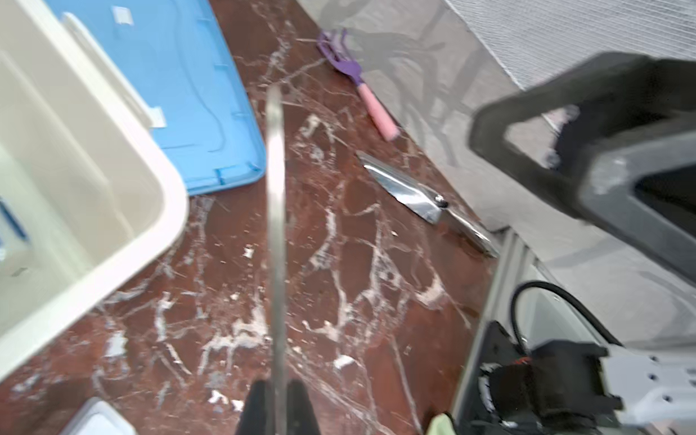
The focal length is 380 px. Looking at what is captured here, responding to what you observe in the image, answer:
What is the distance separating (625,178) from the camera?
0.381 ft

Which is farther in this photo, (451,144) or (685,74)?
(451,144)

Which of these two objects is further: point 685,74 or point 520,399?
point 520,399

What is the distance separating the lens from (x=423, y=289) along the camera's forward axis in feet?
1.90

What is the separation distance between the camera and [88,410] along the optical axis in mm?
272

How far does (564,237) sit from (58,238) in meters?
0.77

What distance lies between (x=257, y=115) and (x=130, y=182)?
0.30 meters

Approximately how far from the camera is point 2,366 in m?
0.14

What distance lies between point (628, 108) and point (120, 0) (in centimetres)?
51.3

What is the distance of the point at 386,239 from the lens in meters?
0.57

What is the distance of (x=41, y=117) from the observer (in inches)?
9.03

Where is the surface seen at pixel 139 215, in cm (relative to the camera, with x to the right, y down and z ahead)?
(-13.6, -0.1, 22.7)

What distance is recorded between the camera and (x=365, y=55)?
0.73m

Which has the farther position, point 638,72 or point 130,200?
point 130,200

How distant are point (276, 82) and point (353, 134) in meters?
0.15

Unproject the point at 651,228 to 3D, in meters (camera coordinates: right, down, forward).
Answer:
(0.084, 0.002, 0.124)

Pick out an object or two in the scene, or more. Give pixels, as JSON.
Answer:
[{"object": "metal tweezers", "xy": [274, 232]}]

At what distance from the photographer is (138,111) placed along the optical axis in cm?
23.3
